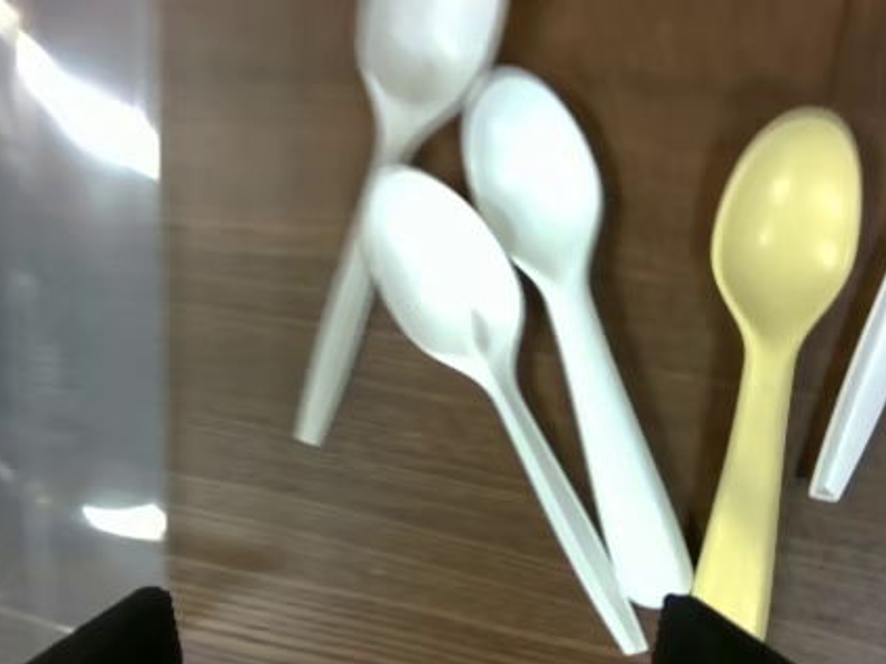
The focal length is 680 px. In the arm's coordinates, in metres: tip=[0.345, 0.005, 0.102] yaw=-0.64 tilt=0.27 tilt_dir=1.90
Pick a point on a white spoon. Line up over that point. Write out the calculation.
White spoon: pixel (530, 166)
Going straight down, the gripper lands at: (503, 391)
Offset right in the image ≈ 0.006 m
Offset up in the image ≈ 0.063 m
Image right, in the arm's axes = (cos(yaw), sin(yaw)) = (cos(-0.64), sin(-0.64)) = (0.802, -0.597)
Image up, in the arm's axes = (-sin(yaw), cos(yaw)) = (0.597, 0.802)
Move = offset right × image right + offset up × image up = 0.006 × (0.802, -0.597) + 0.063 × (0.597, 0.802) = (0.042, 0.047) m
New position = tip + move = (0.345, 0.005) + (0.042, 0.047) = (0.387, 0.052) m
Distance to move = √(0.042² + 0.047²) = 0.063 m
Lined up before the move (within 0.02 m)? 0.063 ≥ 0.02, so no
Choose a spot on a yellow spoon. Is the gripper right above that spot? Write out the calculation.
Yellow spoon: pixel (786, 227)
Going straight down, the gripper lands at: (503, 391)
Offset right in the image ≈ 0.069 m
Offset up in the image ≈ 0.049 m
Image right, in the arm's axes = (cos(yaw), sin(yaw)) = (cos(-0.64), sin(-0.64)) = (0.802, -0.597)
Image up, in the arm's axes = (-sin(yaw), cos(yaw)) = (0.597, 0.802)
Move = offset right × image right + offset up × image up = 0.069 × (0.802, -0.597) + 0.049 × (0.597, 0.802) = (0.085, -0.002) m
New position = tip + move = (0.345, 0.005) + (0.085, -0.002) = (0.430, 0.003) m
Distance to move = √(0.085² + (-0.002)²) = 0.085 m
Lined up (within 0.02 m)? 0.085 ≥ 0.02, so no
